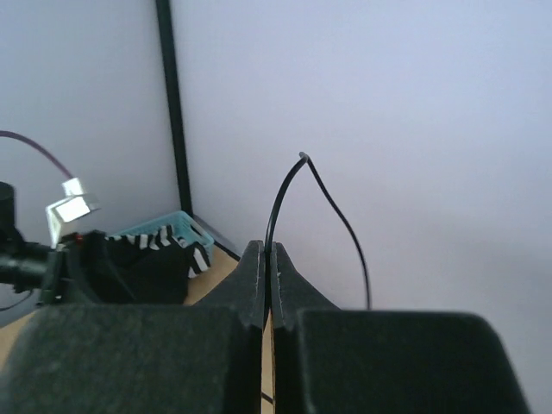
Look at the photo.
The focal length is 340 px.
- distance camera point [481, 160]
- It's roughly 49.9 centimeters from the lens.
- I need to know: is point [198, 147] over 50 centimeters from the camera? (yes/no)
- Yes.
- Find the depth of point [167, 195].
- The depth is 112.1 centimeters.
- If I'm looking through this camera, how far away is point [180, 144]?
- It's 106.0 centimeters away.
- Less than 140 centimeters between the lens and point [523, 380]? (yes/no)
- Yes.
